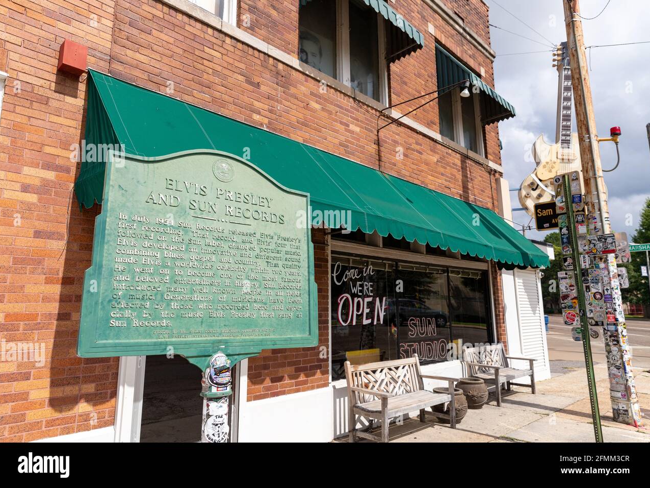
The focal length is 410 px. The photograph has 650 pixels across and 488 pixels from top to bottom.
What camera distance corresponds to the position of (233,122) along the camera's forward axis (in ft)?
16.2

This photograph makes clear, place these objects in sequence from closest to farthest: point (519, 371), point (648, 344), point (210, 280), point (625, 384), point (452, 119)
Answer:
point (210, 280), point (625, 384), point (519, 371), point (452, 119), point (648, 344)

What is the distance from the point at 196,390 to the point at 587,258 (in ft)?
26.8

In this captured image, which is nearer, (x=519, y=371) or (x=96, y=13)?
(x=96, y=13)

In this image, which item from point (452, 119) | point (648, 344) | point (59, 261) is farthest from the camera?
point (648, 344)

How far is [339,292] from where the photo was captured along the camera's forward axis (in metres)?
6.13

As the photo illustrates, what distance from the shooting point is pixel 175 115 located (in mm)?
4225

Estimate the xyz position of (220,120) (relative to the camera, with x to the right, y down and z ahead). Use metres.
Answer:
(-1.22, -1.44, 4.75)

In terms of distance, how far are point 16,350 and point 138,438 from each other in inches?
53.6

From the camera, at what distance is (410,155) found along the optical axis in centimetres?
774

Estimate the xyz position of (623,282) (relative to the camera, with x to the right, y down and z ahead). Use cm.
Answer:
(484, 62, 661)

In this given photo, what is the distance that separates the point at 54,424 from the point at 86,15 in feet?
12.7

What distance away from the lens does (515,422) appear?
6389 mm

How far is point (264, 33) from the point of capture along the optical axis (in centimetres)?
566

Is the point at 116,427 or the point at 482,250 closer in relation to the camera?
the point at 116,427

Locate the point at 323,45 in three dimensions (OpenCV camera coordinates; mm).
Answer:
(-18, -3318, 6816)

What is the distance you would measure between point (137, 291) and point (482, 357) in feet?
24.8

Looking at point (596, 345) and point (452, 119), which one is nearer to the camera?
point (452, 119)

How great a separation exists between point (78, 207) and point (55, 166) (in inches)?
16.2

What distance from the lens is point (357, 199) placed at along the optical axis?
16.8ft

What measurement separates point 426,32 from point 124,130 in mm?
7535

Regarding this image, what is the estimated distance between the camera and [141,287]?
277 centimetres

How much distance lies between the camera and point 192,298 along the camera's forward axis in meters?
2.94
